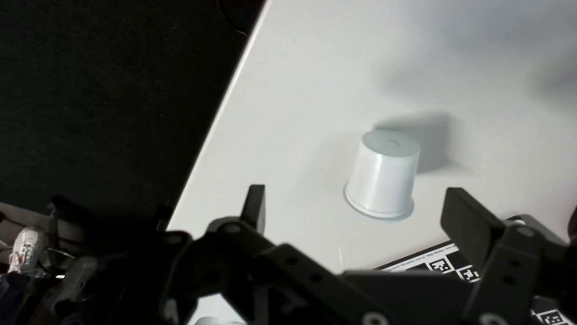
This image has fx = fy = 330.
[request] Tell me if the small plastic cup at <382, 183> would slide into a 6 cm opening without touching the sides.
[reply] yes
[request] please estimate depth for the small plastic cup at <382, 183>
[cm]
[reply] 20.5 cm
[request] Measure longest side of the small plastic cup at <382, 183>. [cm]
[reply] 6.0 cm
